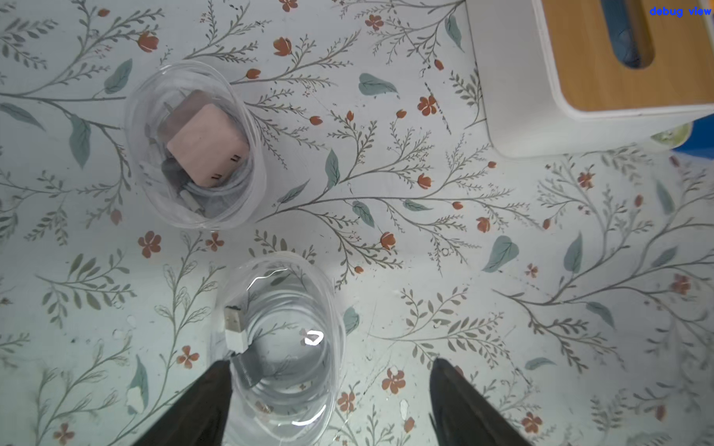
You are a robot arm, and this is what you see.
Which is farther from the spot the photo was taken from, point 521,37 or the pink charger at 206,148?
point 521,37
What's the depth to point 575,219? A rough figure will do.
22 cm
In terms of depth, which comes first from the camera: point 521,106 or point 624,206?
point 521,106
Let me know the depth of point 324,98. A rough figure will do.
20 cm
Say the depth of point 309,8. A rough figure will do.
21 cm
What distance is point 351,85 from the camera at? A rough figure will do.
21 cm
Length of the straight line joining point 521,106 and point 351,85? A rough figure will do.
12 cm
